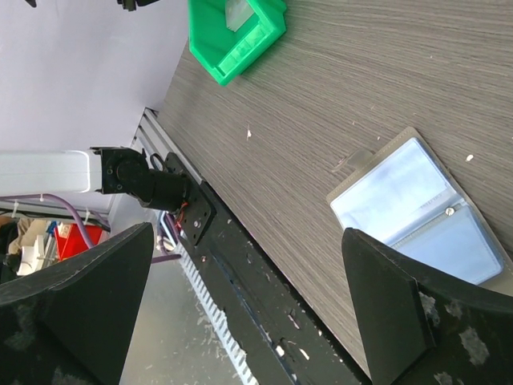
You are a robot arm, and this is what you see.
<question>Say whether the arm needs to shift left or right to align with the green tray at (224, 60).</question>
<answer>left</answer>
<question>How far ahead of the fingertips, in the direction they point, is the green tray at (224, 60) (mm)?</question>
<answer>355</answer>
